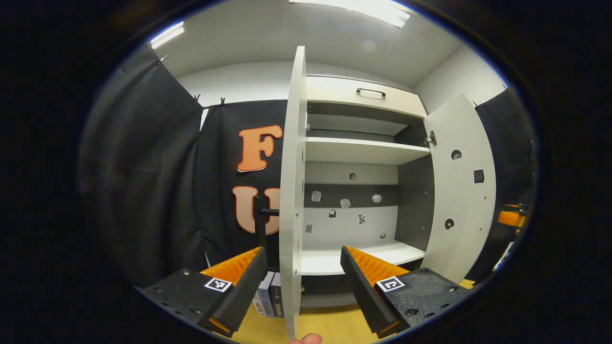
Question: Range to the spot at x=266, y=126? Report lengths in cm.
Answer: 89.3cm

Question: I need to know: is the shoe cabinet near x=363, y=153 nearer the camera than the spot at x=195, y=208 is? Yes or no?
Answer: Yes

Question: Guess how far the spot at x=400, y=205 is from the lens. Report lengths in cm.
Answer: 68.1cm

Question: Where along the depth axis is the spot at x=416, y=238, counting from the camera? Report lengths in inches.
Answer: 19.3in

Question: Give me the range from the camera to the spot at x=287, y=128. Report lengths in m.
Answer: 0.177m

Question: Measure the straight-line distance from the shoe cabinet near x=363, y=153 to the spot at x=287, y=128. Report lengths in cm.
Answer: 44.2cm

